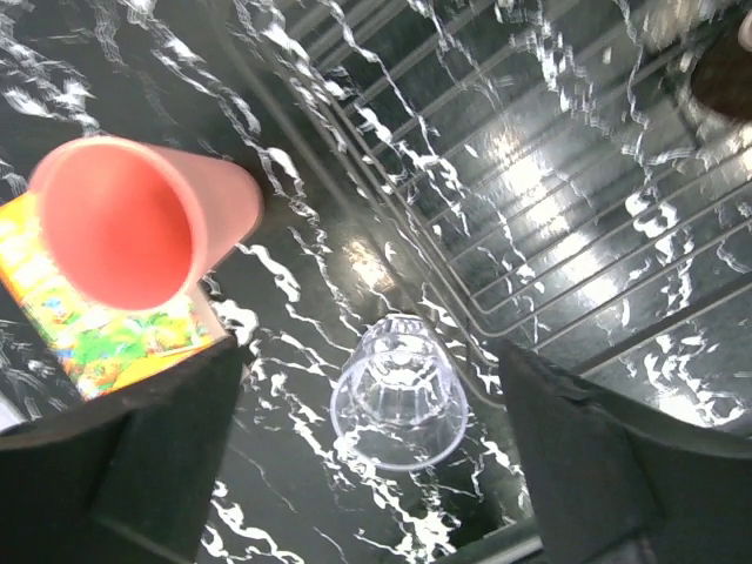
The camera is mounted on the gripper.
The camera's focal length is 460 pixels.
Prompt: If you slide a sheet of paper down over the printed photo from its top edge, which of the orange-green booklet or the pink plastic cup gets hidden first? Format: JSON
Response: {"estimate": "the pink plastic cup"}

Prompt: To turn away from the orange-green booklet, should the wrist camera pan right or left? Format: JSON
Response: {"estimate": "right"}

